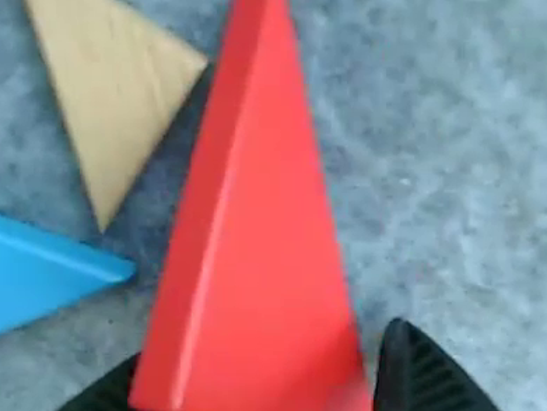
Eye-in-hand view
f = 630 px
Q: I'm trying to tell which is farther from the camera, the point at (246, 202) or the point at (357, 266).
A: the point at (357, 266)
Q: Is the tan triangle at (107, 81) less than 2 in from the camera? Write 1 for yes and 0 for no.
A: 0
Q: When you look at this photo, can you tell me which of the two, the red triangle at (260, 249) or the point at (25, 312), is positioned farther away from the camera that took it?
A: the point at (25, 312)
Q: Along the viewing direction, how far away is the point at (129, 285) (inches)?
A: approx. 4.7 in
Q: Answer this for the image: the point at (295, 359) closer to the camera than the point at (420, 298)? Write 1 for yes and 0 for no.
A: 1
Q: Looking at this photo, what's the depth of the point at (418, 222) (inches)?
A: approx. 4.6 in
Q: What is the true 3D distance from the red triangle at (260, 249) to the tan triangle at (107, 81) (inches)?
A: approx. 1.4 in
